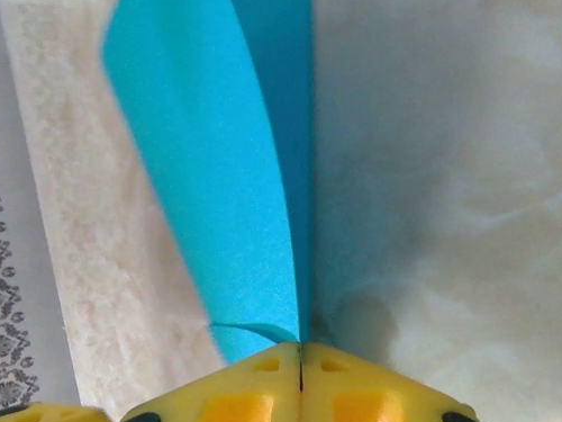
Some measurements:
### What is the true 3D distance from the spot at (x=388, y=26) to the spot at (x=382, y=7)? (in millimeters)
5 millimeters

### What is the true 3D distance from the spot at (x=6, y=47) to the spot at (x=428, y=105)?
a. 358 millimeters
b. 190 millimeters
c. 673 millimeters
c

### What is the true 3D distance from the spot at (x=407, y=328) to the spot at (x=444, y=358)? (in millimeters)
12 millimeters

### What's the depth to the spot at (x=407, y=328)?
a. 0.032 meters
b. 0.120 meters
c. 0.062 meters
b

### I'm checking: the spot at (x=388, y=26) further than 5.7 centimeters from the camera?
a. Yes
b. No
a

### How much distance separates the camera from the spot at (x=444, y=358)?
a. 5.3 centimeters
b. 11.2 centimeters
b

